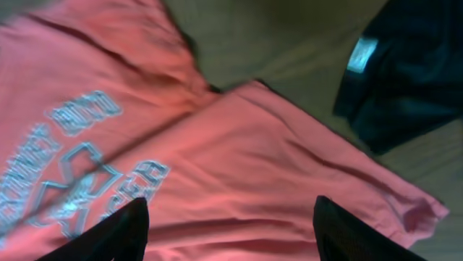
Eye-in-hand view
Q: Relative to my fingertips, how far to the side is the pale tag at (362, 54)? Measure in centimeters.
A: 17.2 cm right.
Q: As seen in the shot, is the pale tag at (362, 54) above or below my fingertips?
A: Above.
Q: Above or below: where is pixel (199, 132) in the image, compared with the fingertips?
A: Above.
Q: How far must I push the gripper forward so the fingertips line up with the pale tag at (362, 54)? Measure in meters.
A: 0.248 m.
